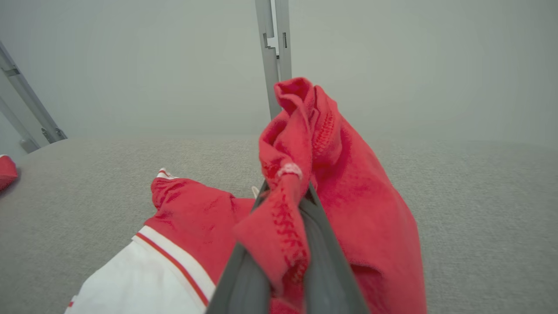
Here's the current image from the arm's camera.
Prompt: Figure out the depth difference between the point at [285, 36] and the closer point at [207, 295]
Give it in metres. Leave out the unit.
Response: 0.394

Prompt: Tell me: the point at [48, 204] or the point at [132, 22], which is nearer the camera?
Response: point at [48, 204]

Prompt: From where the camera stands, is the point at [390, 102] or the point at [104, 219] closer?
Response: point at [104, 219]

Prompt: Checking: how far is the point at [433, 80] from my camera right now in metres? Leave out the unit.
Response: 0.541

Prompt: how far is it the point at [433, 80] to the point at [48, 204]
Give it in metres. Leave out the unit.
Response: 0.807

